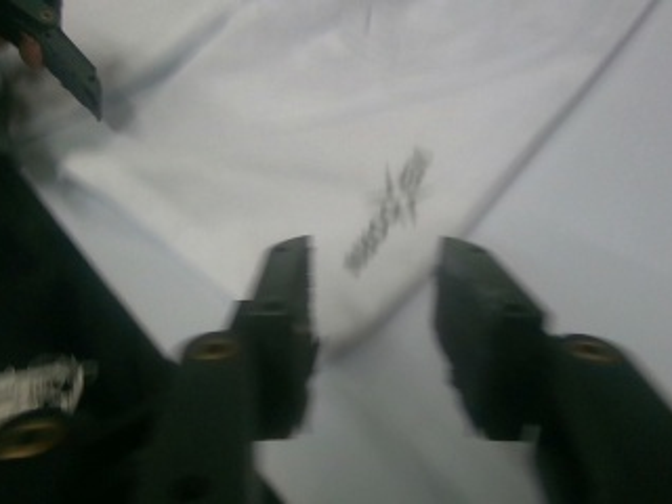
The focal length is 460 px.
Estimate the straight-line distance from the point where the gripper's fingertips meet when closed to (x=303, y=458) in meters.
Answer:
0.063

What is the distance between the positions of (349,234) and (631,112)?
0.142 meters

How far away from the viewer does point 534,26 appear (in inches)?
10.27

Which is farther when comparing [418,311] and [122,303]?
[122,303]

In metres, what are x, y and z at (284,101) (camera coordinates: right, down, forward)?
(-0.029, -0.084, 0.255)

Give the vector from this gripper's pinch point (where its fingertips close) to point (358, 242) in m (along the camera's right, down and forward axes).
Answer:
(0.002, -0.012, 0.074)

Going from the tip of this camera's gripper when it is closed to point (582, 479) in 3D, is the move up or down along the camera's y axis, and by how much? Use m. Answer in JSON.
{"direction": "down", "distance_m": 0.018}

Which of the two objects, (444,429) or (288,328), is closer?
(288,328)

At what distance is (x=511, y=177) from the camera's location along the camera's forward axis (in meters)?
0.195

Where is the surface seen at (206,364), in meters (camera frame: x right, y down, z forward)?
(-0.019, 0.017, 0.067)

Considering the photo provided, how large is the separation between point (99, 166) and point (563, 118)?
0.776 feet

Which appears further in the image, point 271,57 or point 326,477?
point 271,57

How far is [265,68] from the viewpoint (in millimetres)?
280

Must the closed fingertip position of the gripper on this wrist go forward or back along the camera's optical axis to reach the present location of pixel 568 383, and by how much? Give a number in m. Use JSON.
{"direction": "back", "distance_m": 0.048}

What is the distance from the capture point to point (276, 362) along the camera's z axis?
75 mm

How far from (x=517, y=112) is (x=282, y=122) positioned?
0.388ft

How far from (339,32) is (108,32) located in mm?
190

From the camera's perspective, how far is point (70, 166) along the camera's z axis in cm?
24.8

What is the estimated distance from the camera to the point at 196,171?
0.230 m

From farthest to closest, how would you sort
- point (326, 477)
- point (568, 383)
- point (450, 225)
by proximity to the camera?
point (450, 225)
point (326, 477)
point (568, 383)

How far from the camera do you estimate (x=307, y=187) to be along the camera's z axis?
0.210m

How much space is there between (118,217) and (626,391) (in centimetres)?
21.5

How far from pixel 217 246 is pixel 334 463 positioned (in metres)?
0.102

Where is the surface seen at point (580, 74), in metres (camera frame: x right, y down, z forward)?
(0.123, -0.089, 0.230)

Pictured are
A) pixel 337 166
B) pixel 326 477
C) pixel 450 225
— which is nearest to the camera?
pixel 326 477

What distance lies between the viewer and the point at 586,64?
23.4 centimetres

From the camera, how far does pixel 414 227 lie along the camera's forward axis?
0.186m
